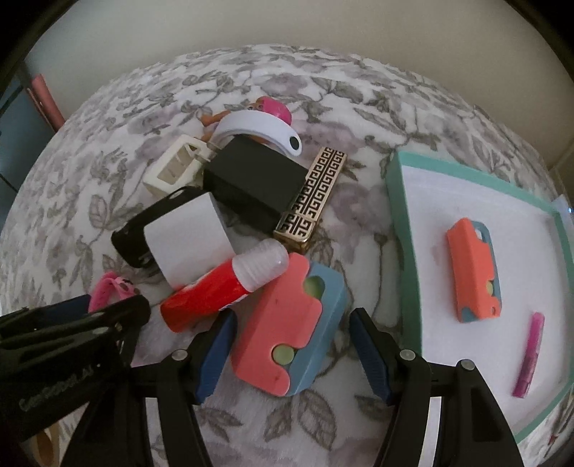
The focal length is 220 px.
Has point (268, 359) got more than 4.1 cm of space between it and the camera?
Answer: yes
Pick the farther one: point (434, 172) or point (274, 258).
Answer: point (434, 172)
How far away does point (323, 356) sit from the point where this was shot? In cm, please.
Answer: 10.4 cm
